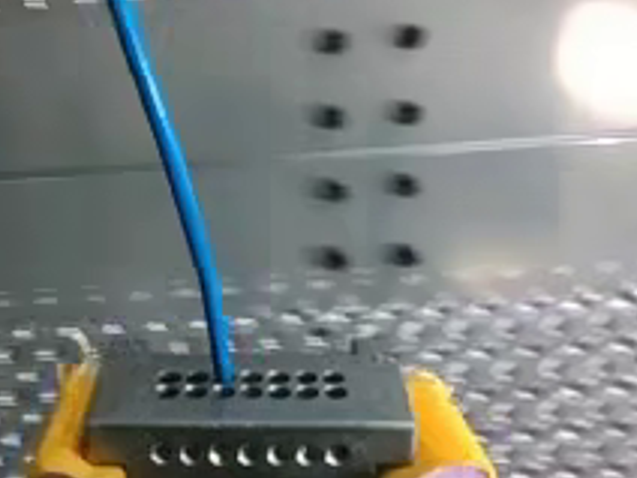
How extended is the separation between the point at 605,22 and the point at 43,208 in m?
0.241

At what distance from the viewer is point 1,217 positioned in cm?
37.7

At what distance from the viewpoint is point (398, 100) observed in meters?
0.376

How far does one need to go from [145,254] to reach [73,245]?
31 mm

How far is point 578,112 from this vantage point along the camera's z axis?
0.381 m

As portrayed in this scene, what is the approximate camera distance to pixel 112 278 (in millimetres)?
386

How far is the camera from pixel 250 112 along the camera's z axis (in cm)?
37.4

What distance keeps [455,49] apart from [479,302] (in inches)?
4.22

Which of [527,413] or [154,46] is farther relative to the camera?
[527,413]

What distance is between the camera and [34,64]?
364 mm

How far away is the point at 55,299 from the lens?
0.387 meters

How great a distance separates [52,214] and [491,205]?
0.609 ft

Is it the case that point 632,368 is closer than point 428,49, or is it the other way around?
point 428,49

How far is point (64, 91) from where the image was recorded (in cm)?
36.7

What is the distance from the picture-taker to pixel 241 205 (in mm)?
382

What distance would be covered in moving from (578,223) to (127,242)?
0.625 feet

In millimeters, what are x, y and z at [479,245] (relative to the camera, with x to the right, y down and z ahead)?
(68, 3, 391)

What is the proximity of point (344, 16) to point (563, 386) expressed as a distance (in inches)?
7.34

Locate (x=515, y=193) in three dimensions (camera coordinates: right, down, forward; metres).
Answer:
(0.082, -0.019, 0.387)

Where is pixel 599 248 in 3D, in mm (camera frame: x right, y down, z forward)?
(118, 4, 394)

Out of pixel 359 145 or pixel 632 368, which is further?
pixel 632 368
